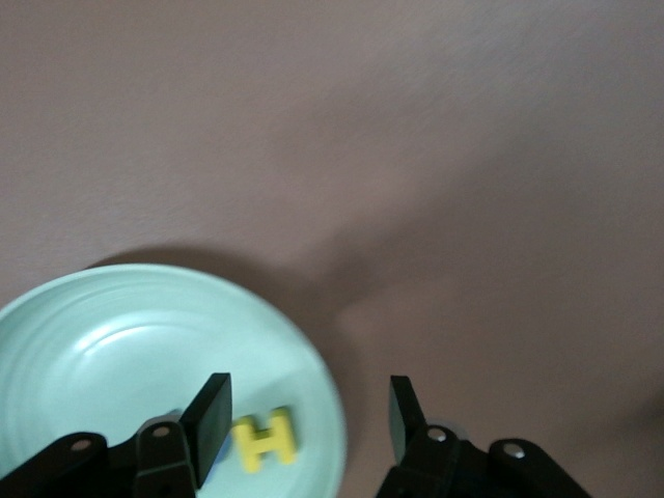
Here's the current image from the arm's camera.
depth at pixel (71,476) - 9 cm
sensor-to-pixel (278,381) distance - 23 cm
depth of pixel (47,391) - 22 cm
measured depth of pixel (606,369) - 25 cm
camera depth of pixel (590,252) - 23 cm
depth reading for pixel (557,322) - 24 cm
